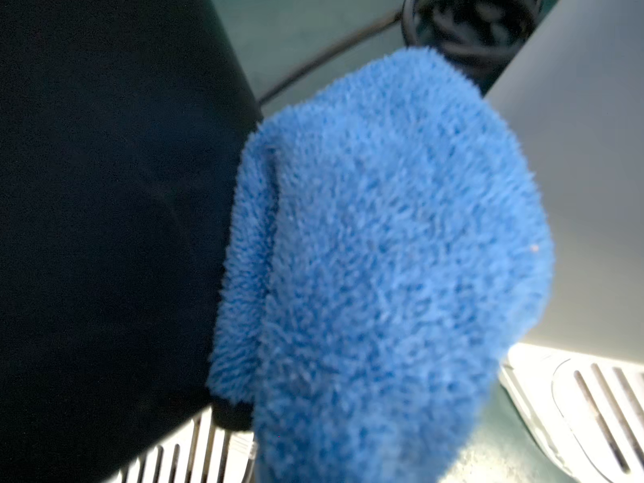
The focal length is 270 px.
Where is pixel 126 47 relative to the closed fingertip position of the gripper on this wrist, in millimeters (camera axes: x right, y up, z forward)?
(-37, 89, -40)

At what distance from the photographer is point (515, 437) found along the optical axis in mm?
147

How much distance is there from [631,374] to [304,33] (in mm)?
263

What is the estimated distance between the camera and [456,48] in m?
0.180

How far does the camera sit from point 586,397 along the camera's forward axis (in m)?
0.130

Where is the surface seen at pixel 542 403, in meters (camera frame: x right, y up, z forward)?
(0.106, -0.073, 0.130)

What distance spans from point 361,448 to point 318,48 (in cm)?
22.1

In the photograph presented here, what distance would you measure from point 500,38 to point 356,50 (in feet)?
0.311

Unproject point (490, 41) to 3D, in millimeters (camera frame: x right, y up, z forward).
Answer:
(113, 126, 186)

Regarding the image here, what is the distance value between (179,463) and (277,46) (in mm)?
255

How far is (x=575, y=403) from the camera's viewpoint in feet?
0.423

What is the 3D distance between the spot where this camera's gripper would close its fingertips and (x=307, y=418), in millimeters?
57

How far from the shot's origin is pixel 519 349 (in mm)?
133

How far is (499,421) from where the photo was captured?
0.148m

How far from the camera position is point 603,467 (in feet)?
0.415

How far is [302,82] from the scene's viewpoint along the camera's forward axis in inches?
7.61

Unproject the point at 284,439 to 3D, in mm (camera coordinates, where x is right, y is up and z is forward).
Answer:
(-6, -31, 44)

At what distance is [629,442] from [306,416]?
17.9 centimetres

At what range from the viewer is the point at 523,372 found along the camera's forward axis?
0.132 metres

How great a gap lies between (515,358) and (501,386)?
0.029 metres
